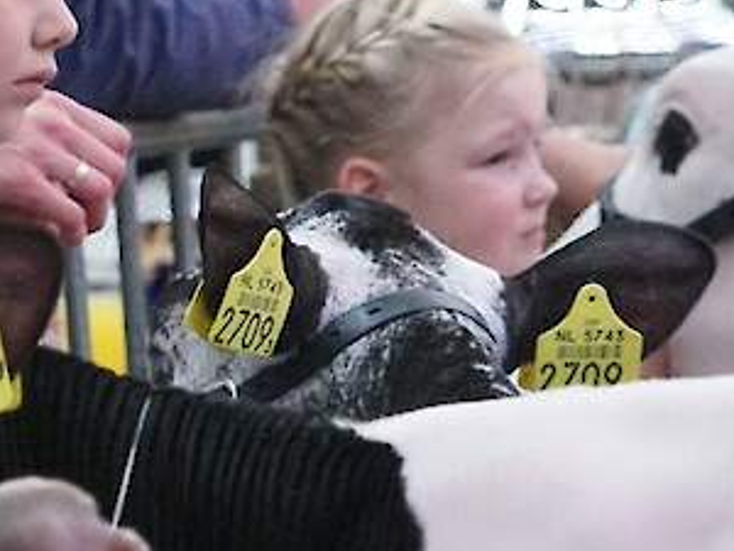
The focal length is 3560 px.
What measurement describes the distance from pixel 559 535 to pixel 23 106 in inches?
29.0

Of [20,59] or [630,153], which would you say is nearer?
[20,59]

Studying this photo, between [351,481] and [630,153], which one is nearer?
[351,481]

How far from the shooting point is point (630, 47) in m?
4.78

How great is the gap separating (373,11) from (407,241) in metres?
0.60

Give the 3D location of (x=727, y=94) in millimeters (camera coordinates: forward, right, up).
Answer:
(3934, 397, 200)

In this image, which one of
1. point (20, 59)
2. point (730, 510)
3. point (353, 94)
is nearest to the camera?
point (730, 510)

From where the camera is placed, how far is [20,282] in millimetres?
2622

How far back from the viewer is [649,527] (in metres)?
2.60

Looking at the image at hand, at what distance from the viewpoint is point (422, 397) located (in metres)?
3.12

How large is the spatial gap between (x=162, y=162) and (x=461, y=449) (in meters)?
1.75

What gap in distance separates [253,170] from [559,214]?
1.20 ft

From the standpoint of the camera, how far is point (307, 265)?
312 centimetres

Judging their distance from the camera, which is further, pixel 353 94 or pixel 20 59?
pixel 353 94

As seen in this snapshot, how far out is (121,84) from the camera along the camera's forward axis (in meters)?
3.77

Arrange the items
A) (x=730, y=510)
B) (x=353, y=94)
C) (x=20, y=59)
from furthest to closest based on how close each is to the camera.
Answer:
(x=353, y=94) > (x=20, y=59) > (x=730, y=510)

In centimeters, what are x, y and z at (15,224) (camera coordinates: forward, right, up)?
(259, -26, 4)

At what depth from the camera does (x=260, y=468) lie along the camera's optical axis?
8.68ft

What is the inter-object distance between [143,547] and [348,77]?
1518mm

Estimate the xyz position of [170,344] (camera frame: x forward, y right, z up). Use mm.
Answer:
(3321, -184, -64)

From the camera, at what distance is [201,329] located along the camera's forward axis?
3.15 m

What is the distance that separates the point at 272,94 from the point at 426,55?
22cm

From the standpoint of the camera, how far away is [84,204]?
3.19 meters
